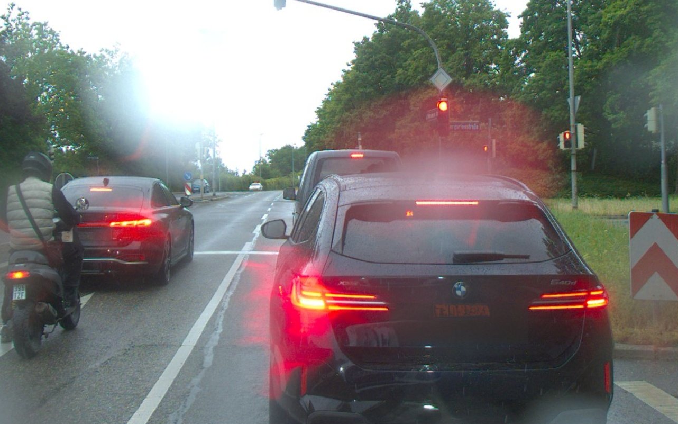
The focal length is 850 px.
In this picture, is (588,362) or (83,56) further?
(83,56)

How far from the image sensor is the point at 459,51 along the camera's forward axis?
5808 centimetres

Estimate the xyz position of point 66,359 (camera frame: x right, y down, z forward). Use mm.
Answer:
(-2323, 1195, 7317)

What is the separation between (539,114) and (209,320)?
43.4 meters

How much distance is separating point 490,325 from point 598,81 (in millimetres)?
43453

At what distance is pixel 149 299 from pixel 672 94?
15276mm

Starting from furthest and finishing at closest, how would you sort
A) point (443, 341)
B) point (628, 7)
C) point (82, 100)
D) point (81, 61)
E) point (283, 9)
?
1. point (82, 100)
2. point (81, 61)
3. point (628, 7)
4. point (283, 9)
5. point (443, 341)

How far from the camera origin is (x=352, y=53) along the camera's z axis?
73.1m

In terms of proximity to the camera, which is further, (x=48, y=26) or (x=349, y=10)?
(x=48, y=26)

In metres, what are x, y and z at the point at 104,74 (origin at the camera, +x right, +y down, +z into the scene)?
(-21.70, -12.09, 78.35)

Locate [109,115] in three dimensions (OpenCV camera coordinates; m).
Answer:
(-21.53, -8.65, 79.40)

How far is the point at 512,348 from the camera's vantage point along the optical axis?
4179mm

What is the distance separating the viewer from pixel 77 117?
7209 centimetres

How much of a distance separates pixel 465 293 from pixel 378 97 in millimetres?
63418

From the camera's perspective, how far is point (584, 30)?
46.7 m

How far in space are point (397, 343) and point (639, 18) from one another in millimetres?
44230

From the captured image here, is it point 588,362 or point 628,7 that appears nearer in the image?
point 588,362

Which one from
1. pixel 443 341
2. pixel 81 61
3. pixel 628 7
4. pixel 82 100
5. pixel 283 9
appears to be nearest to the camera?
pixel 443 341

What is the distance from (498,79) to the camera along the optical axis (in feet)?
177

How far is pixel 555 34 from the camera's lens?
49.6m

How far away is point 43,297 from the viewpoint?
7.48 m

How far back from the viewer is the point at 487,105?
5979 centimetres

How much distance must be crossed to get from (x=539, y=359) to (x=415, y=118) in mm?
56334
